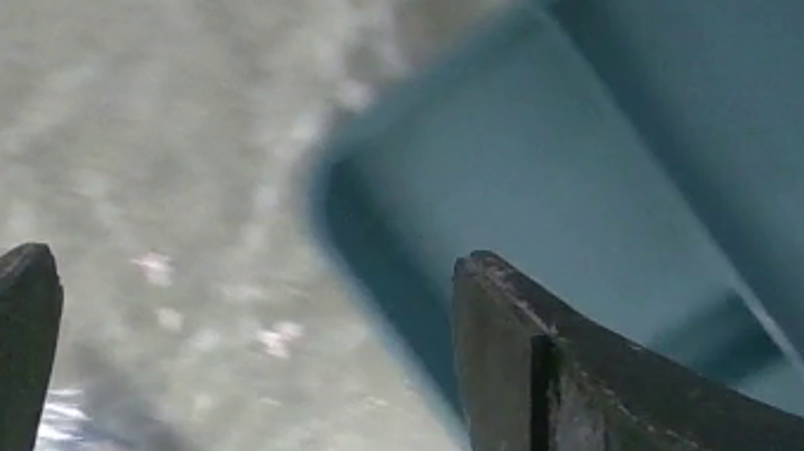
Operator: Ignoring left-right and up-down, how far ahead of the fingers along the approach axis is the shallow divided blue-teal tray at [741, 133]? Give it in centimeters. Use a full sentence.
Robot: The forward distance from the fingertips along the approach axis to the shallow divided blue-teal tray at [741, 133] is 6.6 centimeters.
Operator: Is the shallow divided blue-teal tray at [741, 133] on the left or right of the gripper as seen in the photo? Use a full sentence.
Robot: From the hand's current position, the shallow divided blue-teal tray at [741, 133] is to the right.
